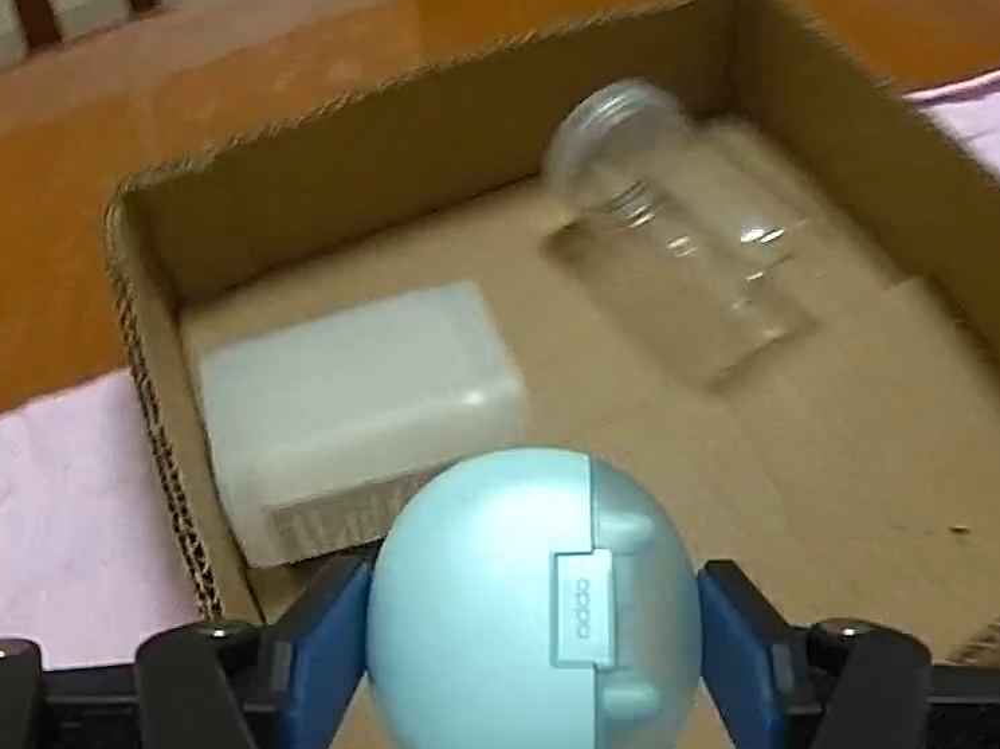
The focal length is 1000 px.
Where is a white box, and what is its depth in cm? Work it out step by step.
Location: (368, 430)
Edges: (212, 466), (522, 375)
Apparent size = sqrt((522 - 212)^2 + (466 - 375)^2) = 323 px
Real size: about 8.2 cm
Distance = focal length * real size / apparent size = 1000 * 8.2 / 323 = 25.4 cm
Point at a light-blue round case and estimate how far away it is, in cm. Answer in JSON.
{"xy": [536, 631], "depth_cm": 12.7}
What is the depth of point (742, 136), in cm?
38.6
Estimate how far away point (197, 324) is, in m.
0.330
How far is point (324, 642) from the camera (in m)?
0.118
